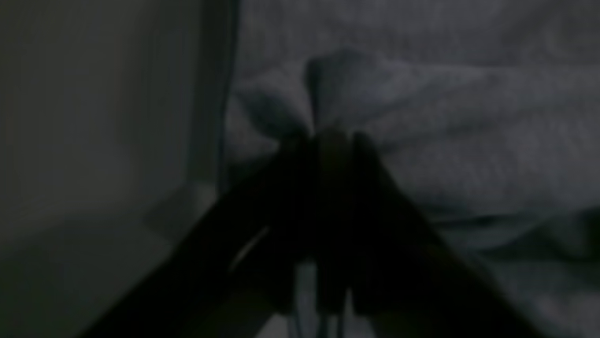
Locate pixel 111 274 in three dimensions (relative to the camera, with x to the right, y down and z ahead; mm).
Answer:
(-63, 35, 145)

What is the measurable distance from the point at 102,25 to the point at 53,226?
0.07m

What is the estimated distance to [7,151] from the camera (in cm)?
13.7

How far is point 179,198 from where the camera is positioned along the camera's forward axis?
150 millimetres

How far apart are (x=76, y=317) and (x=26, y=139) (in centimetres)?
5.9

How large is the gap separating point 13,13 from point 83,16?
1.9 centimetres

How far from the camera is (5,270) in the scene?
137 millimetres

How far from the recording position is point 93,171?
143 mm

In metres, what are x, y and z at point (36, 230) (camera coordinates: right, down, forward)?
(-0.083, 0.020, 0.139)

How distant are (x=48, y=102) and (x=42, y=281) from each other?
0.187ft

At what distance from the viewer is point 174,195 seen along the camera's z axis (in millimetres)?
149

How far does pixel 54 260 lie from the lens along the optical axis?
14.1 cm

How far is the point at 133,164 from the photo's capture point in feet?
0.48

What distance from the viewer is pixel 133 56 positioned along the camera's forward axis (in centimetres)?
14.5

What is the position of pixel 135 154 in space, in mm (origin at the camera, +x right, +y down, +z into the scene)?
(-55, -5, 146)

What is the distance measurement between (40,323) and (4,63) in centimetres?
8.2

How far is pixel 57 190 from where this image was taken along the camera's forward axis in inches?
5.53
